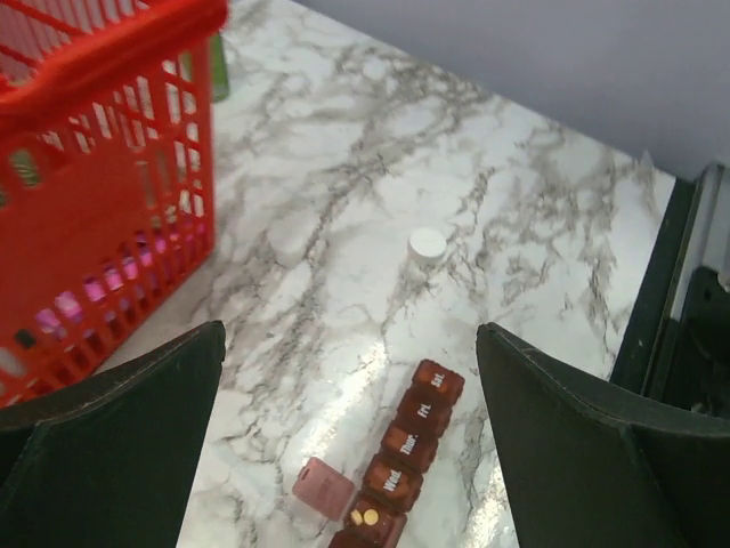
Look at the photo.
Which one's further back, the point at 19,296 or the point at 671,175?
The point at 671,175 lies farther out.
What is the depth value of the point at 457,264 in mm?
Its depth is about 462 mm.
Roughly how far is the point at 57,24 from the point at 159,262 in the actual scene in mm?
I'd say 190 mm.
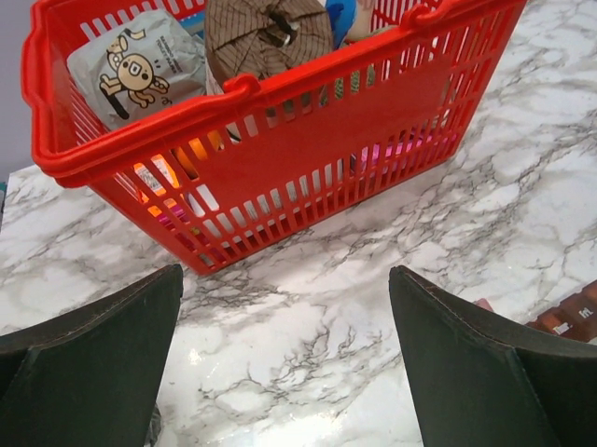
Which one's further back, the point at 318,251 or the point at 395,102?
The point at 318,251 lies farther out.
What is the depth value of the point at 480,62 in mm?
Its depth is about 363 mm.
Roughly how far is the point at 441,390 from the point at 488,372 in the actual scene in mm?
I'd say 28 mm.
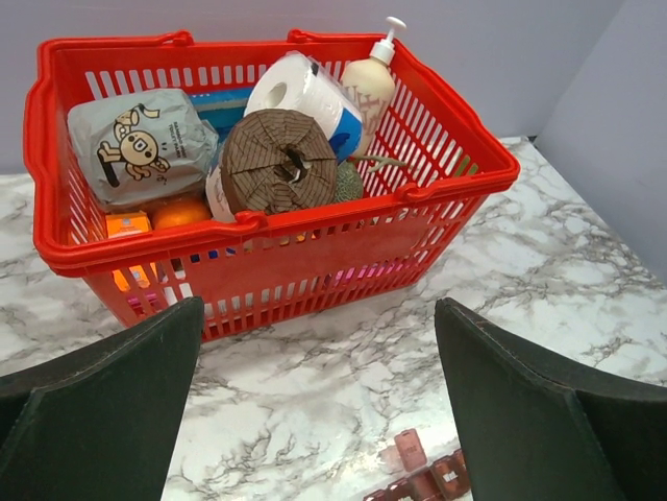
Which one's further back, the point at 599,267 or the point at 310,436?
The point at 599,267 lies farther out.
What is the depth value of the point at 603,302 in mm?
Its depth is about 658 mm.
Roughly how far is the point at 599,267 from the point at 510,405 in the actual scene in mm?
I'd say 752 mm.
